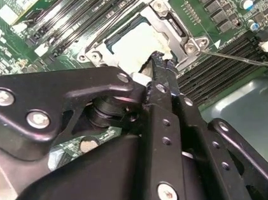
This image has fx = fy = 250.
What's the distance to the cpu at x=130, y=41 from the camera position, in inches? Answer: 8.3 inches
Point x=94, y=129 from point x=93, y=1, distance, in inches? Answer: 5.1 inches
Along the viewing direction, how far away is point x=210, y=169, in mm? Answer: 81 millimeters
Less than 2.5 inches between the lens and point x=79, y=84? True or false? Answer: false
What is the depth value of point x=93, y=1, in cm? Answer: 19.9 centimeters
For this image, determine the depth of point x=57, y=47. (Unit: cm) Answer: 21.6 centimeters
